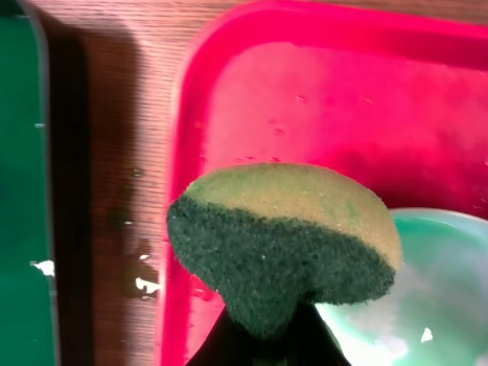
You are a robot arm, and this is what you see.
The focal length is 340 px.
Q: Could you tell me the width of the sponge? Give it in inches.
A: 1.9
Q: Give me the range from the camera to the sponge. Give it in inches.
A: 2.8
